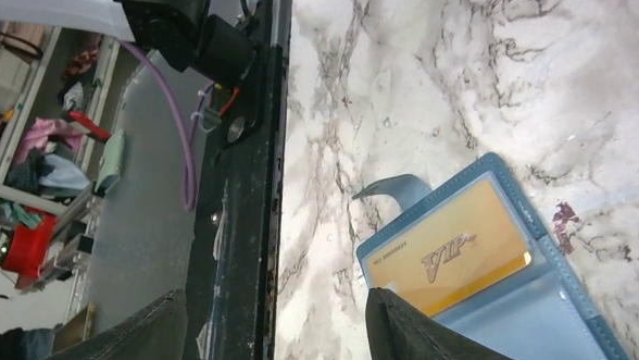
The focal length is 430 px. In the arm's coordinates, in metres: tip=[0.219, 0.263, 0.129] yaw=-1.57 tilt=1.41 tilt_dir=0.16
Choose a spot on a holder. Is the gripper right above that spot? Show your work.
Holder: pixel (552, 323)
Going straight down, the gripper lands at: (447, 352)
Gap right in the image ≈ 0.055 m
Gap up in the image ≈ 0.002 m
Image right, in the arm's axes = (cos(yaw), sin(yaw)) = (cos(-1.57), sin(-1.57)) = (0.001, -1.000)
Image up, in the arm's axes = (-sin(yaw), cos(yaw)) = (1.000, 0.001)
Move = gap right · image right + gap up · image up = 0.055 · (0.001, -1.000) + 0.002 · (1.000, 0.001) = (0.002, -0.055) m
New position = tip + move = (0.219, 0.263) + (0.002, -0.055) = (0.221, 0.208) m
Distance to move = √(0.002² + (-0.055)²) = 0.055 m
Lined up (within 0.02 m)? 0.055 ≥ 0.02, so no
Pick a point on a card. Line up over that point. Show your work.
Card: pixel (463, 258)
Going straight down, the gripper lands at: (447, 352)
Gap right in the image ≈ 0.024 m
Gap up in the image ≈ 0.043 m
Image right, in the arm's axes = (cos(yaw), sin(yaw)) = (cos(-1.57), sin(-1.57)) = (0.001, -1.000)
Image up, in the arm's axes = (-sin(yaw), cos(yaw)) = (1.000, 0.001)
Move = gap right · image right + gap up · image up = 0.024 · (0.001, -1.000) + 0.043 · (1.000, 0.001) = (0.043, -0.024) m
New position = tip + move = (0.219, 0.263) + (0.043, -0.024) = (0.262, 0.239) m
Distance to move = √(0.043² + (-0.024)²) = 0.049 m
Lined up already (within 0.02 m)? 0.049 ≥ 0.02, so no
